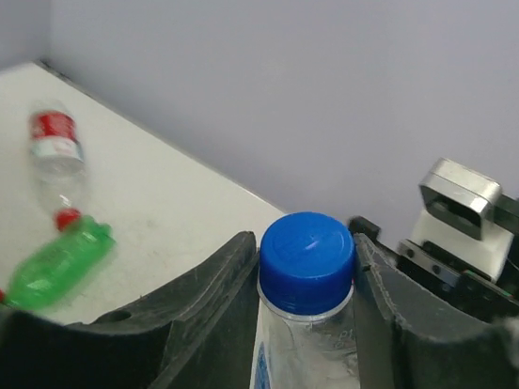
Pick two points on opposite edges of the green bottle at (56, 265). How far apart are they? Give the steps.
Actual size ≈ 5.9 cm
Endpoints: (42, 247), (73, 286)
Size in pixels = sqrt((73 - 42)^2 + (286 - 247)^2) = 50 px
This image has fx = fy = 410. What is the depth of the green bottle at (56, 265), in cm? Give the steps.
Distance = focal length * actual size / size in pixels = 410 * 5.9 / 50 = 48.4 cm
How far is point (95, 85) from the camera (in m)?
0.804
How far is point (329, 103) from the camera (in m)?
0.702
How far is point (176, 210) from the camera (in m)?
0.666
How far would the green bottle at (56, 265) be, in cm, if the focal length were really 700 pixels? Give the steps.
Distance = focal length * actual size / size in pixels = 700 * 5.9 / 50 = 82.6 cm
